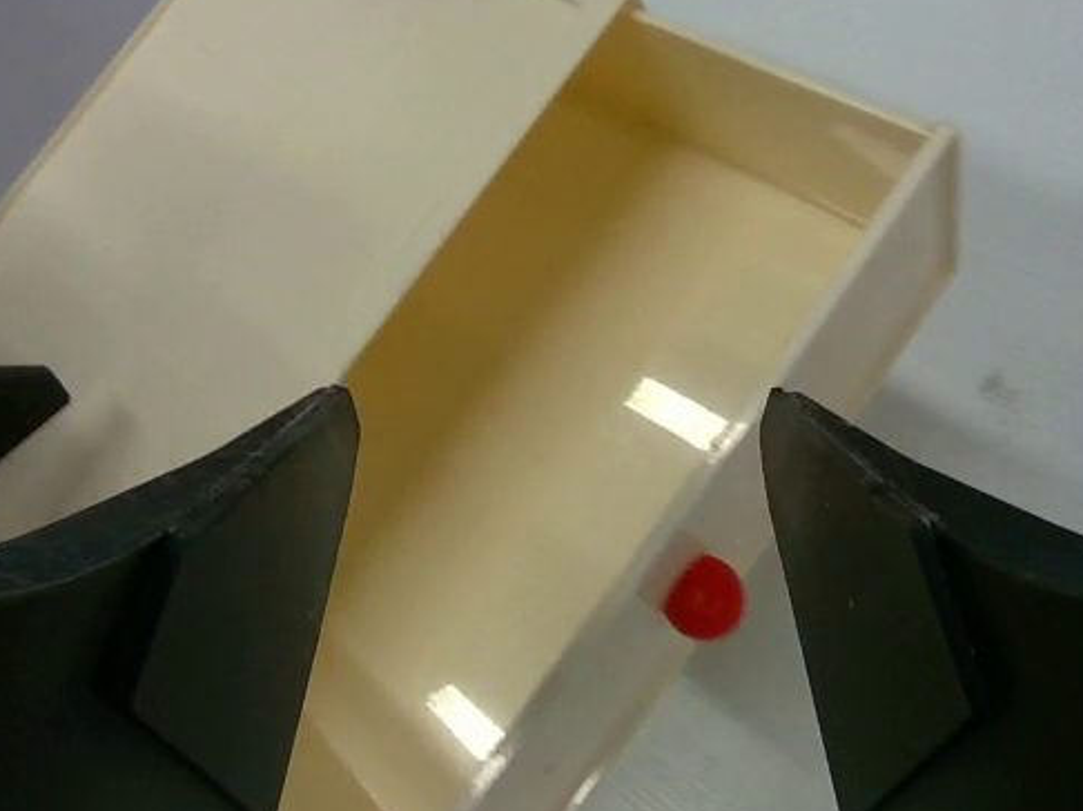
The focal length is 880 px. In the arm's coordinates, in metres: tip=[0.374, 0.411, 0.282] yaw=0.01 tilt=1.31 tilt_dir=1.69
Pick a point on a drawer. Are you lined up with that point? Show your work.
Drawer: pixel (584, 337)
Going straight down, the gripper lands at: (803, 579)
Offset right in the image ~ -0.036 m
Offset up in the image ~ 0.058 m
Image right, in the arm's axes = (cos(yaw), sin(yaw)) = (cos(0.01), sin(0.01)) = (1.000, 0.010)
Image up, in the arm's axes = (-sin(yaw), cos(yaw)) = (-0.010, 1.000)
Move = offset right * image right + offset up * image up = -0.036 * (1.000, 0.010) + 0.058 * (-0.010, 1.000) = (-0.037, 0.058) m
Goal = tip + move = (0.374, 0.411) + (-0.037, 0.058) = (0.337, 0.469) m
Distance to move = sqrt((-0.037)**2 + 0.058**2) = 0.069 m
Lined up (within 0.02 m)? 0.069 >= 0.02, so no
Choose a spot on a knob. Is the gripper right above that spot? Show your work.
Knob: pixel (705, 595)
Going straight down, the gripper lands at: (803, 579)
Offset right in the image ~ 0.005 m, ignoring height (the point only appears left of the landing spot because of the viewpoint)
Offset up in the image ~ -0.023 m
Image right, in the arm's axes = (cos(yaw), sin(yaw)) = (cos(0.01), sin(0.01)) = (1.000, 0.010)
Image up, in the arm's axes = (-sin(yaw), cos(yaw)) = (-0.010, 1.000)
Move = offset right * image right + offset up * image up = 0.005 * (1.000, 0.010) + (-0.023) * (-0.010, 1.000) = (0.005, -0.023) m
Goal = tip + move = (0.374, 0.411) + (0.005, -0.023) = (0.379, 0.388) m
Distance to move = sqrt(0.005**2 + (-0.023)**2) = 0.024 m
Lined up (within 0.02 m)? 0.024 >= 0.02, so no
